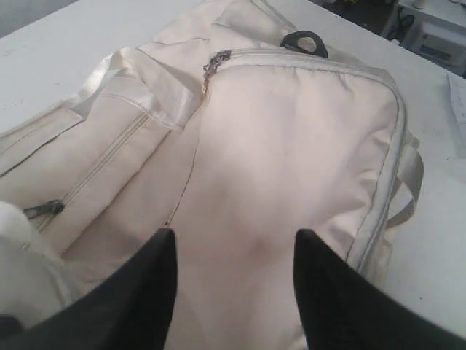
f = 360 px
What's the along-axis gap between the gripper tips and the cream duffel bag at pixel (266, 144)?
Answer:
7.3 inches.
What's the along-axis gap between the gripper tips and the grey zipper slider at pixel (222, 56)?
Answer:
9.3 inches.
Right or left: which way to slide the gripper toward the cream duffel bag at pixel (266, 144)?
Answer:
Right.
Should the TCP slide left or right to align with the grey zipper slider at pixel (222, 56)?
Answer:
Left.
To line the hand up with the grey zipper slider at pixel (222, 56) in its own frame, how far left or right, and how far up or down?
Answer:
Left 0.4 inches, up 1.8 inches.
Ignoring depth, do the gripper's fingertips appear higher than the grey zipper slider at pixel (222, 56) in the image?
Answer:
No.
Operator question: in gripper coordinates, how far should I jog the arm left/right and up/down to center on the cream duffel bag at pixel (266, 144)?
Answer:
Right 1.1 inches, down 0.9 inches.
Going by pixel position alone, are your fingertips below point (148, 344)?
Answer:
No.
